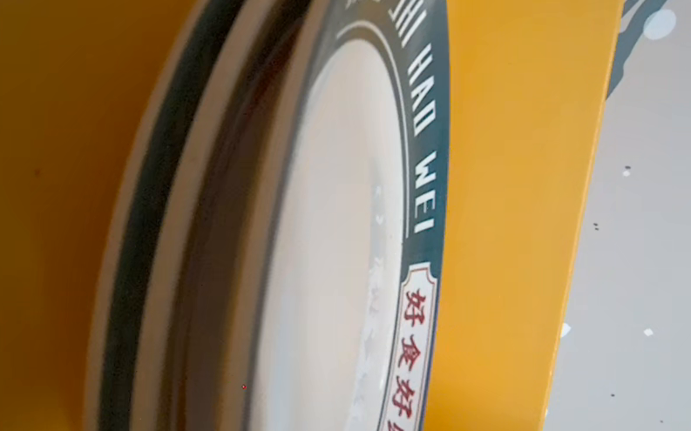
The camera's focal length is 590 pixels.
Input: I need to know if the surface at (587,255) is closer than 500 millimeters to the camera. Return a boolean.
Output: true
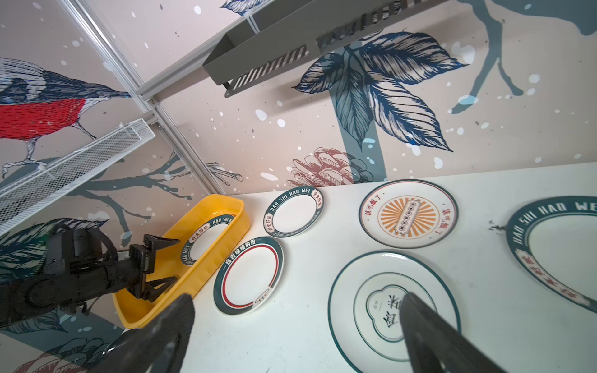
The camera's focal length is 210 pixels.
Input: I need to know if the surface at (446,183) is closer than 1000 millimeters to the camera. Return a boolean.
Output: true
